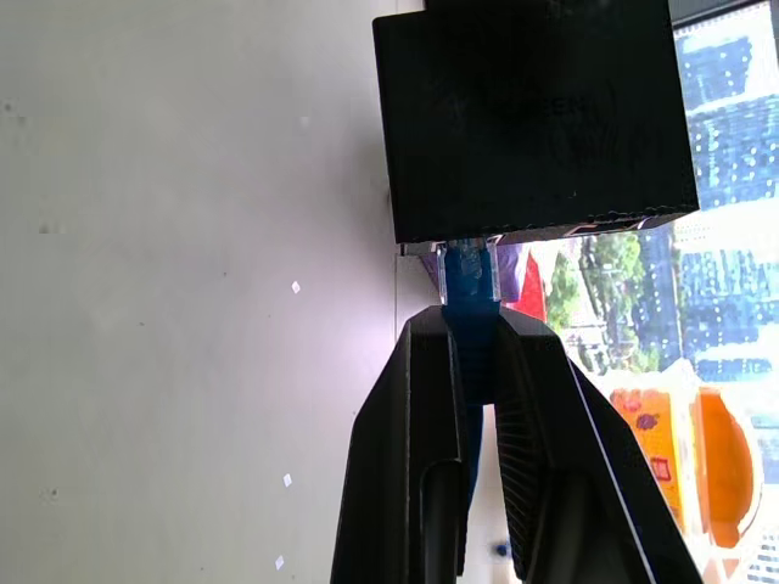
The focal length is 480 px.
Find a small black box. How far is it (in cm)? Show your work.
Location: (533, 114)
Edge pixels: (385, 134), (682, 102)
Size in the image = √((682 - 385)² + (134 - 102)²) = 299 px
Real size ≈ 5.1 cm
Distance from the camera = focal length · real size / size in the image = 480 · 5.1 / 299 = 8.2 cm
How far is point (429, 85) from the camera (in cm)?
8.6
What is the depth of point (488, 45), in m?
0.09
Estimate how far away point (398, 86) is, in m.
0.09
